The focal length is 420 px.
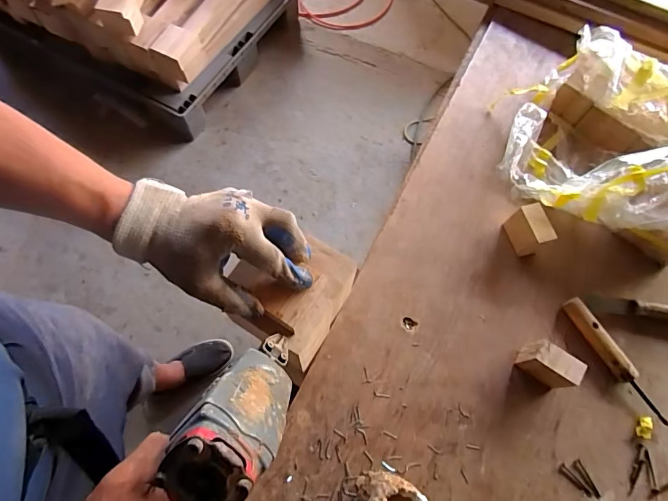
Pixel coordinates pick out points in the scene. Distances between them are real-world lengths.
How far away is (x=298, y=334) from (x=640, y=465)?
482 millimetres

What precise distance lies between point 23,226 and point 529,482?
153.5cm

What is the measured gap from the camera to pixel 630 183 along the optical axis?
61.2 centimetres

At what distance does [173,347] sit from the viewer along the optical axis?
47.69 inches

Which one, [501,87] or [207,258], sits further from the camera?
[501,87]

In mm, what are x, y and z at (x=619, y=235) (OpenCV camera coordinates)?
(448, -24, 673)

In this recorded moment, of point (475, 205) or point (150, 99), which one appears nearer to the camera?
point (475, 205)

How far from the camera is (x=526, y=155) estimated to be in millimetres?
684

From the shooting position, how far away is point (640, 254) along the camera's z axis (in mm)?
662

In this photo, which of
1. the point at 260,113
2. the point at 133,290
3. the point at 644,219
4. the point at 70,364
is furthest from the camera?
the point at 260,113

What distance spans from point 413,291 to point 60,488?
512 millimetres

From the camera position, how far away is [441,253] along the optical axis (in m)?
0.636

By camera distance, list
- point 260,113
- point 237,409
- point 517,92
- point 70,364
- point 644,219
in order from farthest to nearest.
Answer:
point 260,113, point 517,92, point 644,219, point 70,364, point 237,409

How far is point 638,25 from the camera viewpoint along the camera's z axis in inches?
30.34

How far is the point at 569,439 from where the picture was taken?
0.559 meters

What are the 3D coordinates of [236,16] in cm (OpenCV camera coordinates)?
(-35.5, -84.9, 150.1)

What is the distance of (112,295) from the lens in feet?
4.240

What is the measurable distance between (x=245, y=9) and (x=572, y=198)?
1.382 metres

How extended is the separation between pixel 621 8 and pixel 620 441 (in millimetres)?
732

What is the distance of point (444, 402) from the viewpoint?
0.562m

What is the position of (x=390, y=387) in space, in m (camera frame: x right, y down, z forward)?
(0.075, 0.183, 0.565)

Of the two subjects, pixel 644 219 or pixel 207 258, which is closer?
pixel 207 258

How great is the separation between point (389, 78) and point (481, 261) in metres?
1.277
